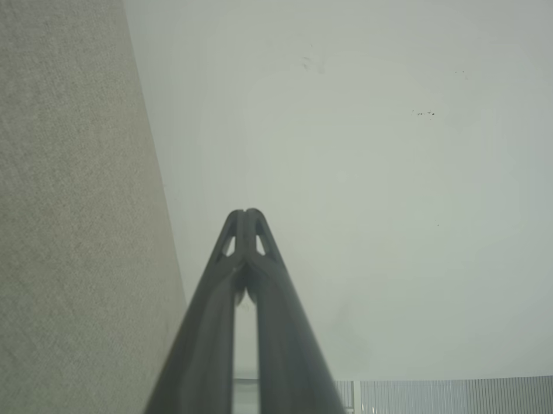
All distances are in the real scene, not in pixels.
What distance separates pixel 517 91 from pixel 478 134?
96mm

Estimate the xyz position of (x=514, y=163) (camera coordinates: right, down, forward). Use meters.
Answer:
(0.489, -0.090, 0.607)

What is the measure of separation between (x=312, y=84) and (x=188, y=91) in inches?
9.40

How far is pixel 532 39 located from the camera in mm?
490

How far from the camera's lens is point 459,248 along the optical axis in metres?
0.722

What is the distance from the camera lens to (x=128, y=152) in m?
0.293

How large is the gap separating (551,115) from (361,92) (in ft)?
1.223

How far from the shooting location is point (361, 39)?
493mm

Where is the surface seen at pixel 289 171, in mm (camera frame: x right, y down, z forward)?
(28, -78, 621)

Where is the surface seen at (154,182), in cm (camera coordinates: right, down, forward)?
(-16.4, -3.3, 37.4)

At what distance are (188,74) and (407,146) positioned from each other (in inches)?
17.88

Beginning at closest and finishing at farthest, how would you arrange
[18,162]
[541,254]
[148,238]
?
[18,162] → [148,238] → [541,254]

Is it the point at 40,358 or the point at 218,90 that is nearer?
the point at 40,358

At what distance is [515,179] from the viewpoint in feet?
2.053

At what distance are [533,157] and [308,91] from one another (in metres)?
0.483

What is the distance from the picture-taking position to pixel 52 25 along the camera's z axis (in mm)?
177

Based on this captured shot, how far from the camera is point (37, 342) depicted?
172 millimetres

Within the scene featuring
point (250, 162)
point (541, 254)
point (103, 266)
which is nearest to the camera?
point (103, 266)

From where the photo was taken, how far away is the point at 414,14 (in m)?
0.473

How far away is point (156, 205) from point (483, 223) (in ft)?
2.323

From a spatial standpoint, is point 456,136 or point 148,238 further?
point 456,136

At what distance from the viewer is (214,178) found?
25.64 inches
